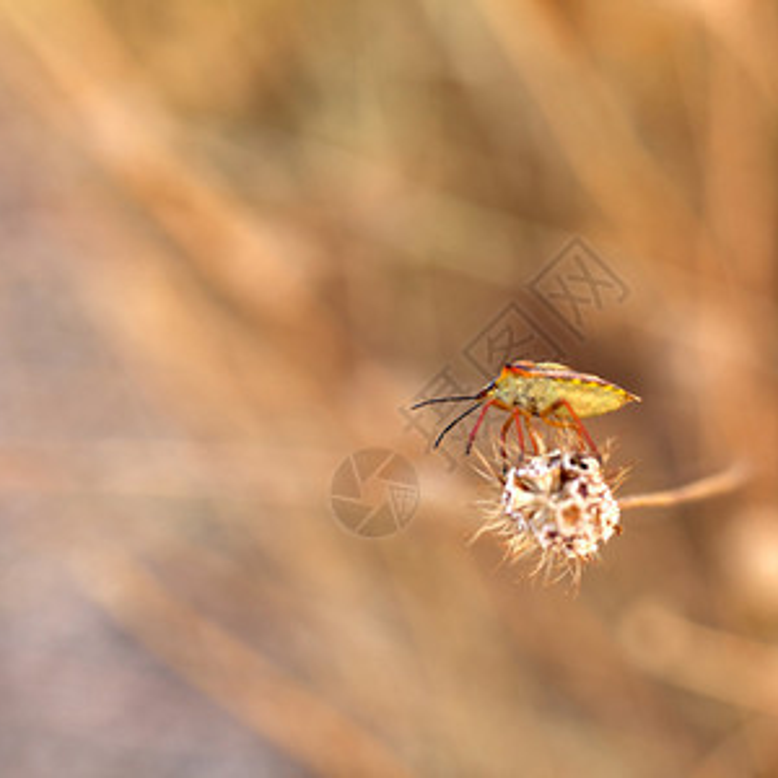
is the camera less than 0.08 m away from the thin plant stem located at (x=691, y=491)
(Y/N) N.
depth check: the spot at (x=86, y=457) vs the dried flower head located at (x=556, y=509), which is farther spot at (x=86, y=457)
How much distance separates the camera from the spot at (x=717, y=348) in metres? No need to be exact. Just the number. 0.20
Is it the spot at (x=711, y=333) or the spot at (x=561, y=509) that's farther from the camera? spot at (x=711, y=333)
Not the pixel distance, the real one: how far is the dried flower head located at (x=556, y=509) from the thin plant stem located at (x=691, y=491) in metres? No need to be exact. Just the number. 0.02
Next, the distance between the spot at (x=711, y=333) and the spot at (x=561, y=509). Report lengths in metres. No need to be exact. Just the number. 0.08
